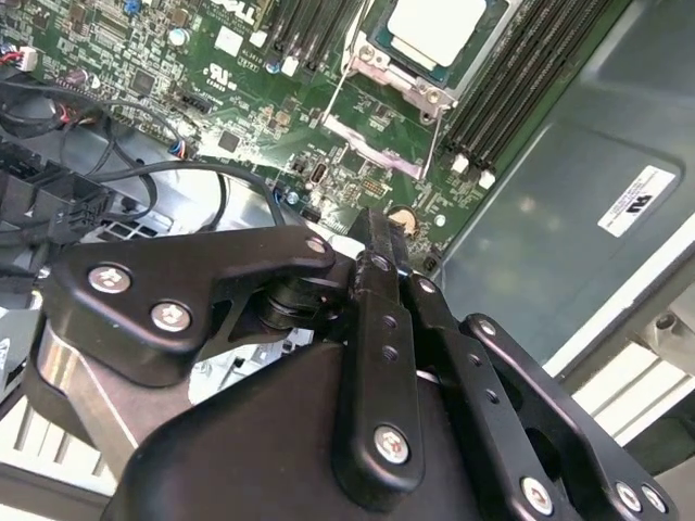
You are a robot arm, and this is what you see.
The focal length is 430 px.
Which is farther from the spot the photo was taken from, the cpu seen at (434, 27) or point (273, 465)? The cpu seen at (434, 27).
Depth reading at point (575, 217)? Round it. 20 cm.
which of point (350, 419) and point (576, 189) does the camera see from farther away Point (576, 189).
